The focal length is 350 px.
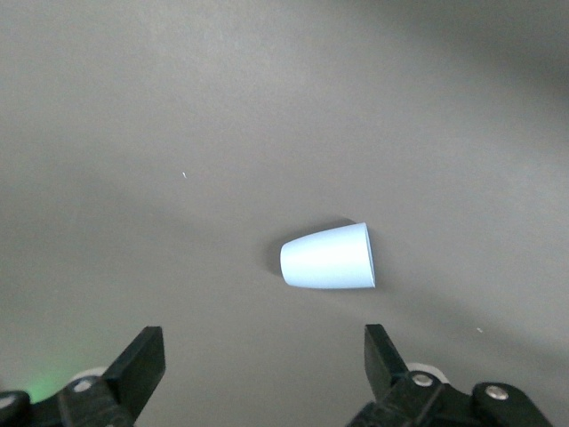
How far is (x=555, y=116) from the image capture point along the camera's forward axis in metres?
0.397

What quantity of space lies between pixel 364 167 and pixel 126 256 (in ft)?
1.174

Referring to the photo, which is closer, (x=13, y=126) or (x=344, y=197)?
(x=344, y=197)

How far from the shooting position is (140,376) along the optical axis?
0.420 feet

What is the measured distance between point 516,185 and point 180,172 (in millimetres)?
426

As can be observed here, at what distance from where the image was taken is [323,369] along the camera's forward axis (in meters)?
0.489

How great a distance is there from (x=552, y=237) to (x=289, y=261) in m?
0.324

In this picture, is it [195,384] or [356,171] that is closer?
[356,171]

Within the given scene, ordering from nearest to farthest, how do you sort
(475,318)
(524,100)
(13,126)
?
(524,100) → (475,318) → (13,126)

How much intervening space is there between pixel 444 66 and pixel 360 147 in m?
0.134

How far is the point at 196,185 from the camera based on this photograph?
0.468m

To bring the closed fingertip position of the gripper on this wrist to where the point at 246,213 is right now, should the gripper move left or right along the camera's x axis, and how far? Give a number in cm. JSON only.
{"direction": "left", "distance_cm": 4.4}

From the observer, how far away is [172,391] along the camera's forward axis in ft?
1.734

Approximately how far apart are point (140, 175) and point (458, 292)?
455mm

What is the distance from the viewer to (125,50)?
0.449m

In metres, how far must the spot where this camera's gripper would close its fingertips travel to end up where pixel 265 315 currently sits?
0.332

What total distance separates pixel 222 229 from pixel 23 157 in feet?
1.025

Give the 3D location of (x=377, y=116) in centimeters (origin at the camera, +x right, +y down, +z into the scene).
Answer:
(11.1, -12.4, 42.2)

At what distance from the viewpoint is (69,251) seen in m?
0.511

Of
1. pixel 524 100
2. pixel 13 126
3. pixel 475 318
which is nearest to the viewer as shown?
pixel 524 100

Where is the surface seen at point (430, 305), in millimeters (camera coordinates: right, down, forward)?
(189, 116, 453)

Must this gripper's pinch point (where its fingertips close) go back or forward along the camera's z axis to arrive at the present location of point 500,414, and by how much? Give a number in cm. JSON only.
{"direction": "back", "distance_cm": 7.5}

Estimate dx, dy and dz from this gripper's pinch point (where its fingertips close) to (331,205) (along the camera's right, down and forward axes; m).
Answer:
(0.067, -0.078, 0.284)

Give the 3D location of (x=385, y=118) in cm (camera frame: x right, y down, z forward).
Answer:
(12.0, -12.1, 42.1)

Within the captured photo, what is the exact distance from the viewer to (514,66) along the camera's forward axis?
0.394 meters

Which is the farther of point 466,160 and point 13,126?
point 13,126

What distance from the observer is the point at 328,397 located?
49.5 cm
